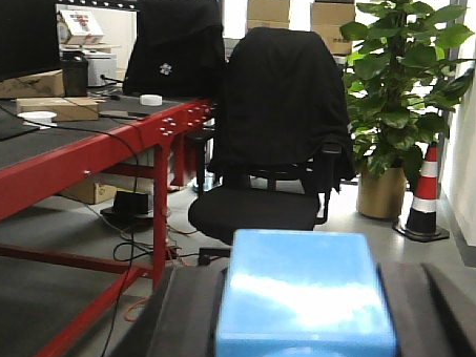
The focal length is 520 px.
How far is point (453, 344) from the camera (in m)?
0.085
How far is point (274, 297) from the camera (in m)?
0.088
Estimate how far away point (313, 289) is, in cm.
9.1
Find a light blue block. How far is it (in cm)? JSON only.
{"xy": [306, 294], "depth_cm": 8.9}
